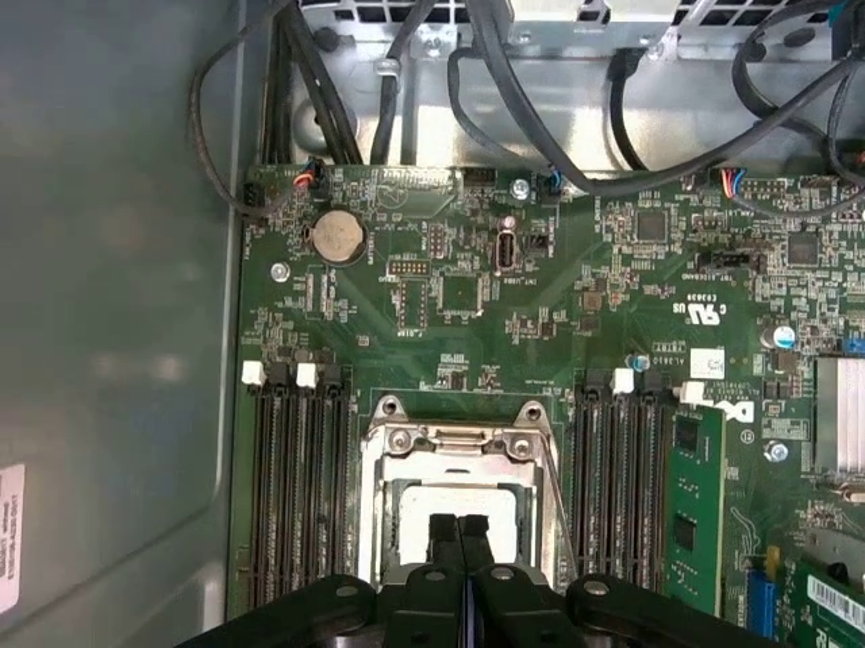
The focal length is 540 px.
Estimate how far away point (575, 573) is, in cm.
20.2
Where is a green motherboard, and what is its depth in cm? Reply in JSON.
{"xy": [469, 293], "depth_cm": 21.1}
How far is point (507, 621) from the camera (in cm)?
9.3
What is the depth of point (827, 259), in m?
0.205
